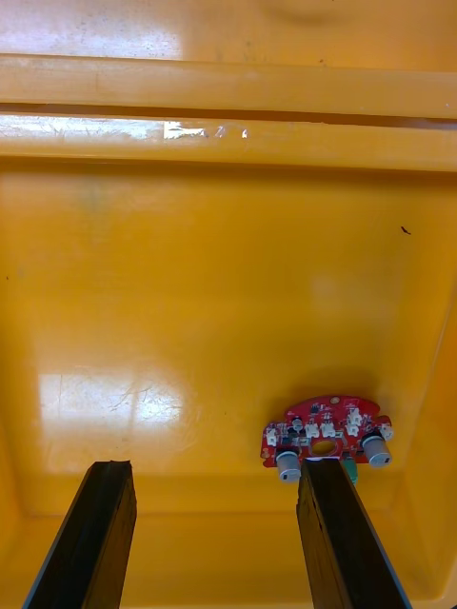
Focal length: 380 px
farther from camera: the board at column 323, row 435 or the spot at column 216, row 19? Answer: The board at column 323, row 435
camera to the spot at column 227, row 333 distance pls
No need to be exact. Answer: 9 in
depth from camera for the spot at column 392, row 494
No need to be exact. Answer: 12 in
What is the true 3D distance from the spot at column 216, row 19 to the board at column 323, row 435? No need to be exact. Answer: 10 in
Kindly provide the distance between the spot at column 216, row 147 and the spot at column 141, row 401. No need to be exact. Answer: 7 in
